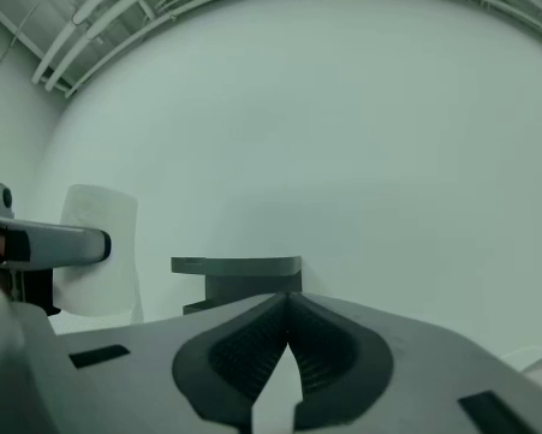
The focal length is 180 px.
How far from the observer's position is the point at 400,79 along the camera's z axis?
0.282 metres

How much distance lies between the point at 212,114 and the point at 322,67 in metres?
0.285

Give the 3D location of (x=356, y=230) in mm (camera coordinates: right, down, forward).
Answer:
(134, 23, 269)

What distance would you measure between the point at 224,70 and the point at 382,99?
1.363 feet

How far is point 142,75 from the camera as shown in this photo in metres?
0.527

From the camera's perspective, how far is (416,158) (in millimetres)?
255

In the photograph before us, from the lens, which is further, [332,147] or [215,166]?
[215,166]

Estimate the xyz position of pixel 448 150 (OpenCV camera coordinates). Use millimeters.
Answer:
(338, -120, 240)

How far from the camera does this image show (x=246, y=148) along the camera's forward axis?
0.339 meters

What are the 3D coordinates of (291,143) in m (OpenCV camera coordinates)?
(0.037, -0.135, 0.316)

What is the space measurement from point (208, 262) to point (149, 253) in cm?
24.4

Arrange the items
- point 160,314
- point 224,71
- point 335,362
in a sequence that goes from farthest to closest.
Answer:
1. point 224,71
2. point 160,314
3. point 335,362

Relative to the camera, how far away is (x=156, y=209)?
0.380 m

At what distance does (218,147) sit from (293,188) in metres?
0.187

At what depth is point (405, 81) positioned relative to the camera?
0.917 ft

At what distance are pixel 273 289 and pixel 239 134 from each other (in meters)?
0.302

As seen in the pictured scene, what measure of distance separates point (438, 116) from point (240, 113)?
1.403 ft

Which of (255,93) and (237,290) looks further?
(255,93)

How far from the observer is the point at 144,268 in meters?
0.369

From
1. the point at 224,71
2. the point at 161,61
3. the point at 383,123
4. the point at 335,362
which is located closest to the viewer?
the point at 335,362

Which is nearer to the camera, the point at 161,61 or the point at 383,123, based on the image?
the point at 383,123

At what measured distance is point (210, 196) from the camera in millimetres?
346

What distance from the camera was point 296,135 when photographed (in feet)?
1.038
